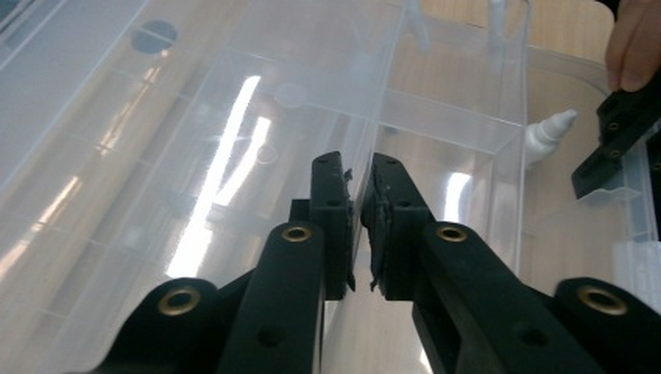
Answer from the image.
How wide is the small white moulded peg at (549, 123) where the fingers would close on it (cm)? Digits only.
2.4

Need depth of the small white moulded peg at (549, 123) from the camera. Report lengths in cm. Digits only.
26.2

